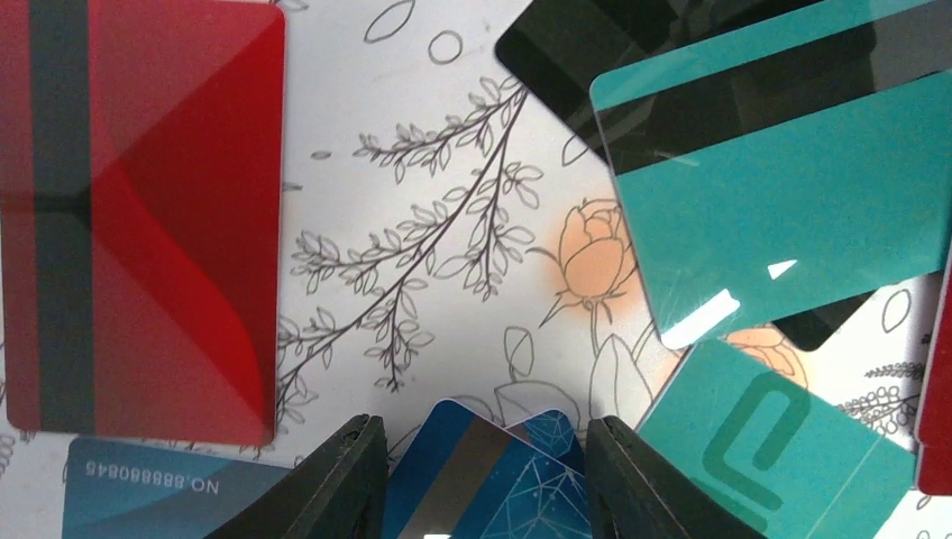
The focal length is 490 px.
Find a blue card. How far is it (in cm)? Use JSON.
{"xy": [477, 487], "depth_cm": 9.6}
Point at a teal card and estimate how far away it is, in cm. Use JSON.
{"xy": [795, 466], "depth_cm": 9.7}
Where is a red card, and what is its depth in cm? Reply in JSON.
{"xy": [144, 79], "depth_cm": 9.0}
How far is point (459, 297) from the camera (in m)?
0.09
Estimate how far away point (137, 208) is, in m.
0.09
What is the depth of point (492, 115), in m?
0.09
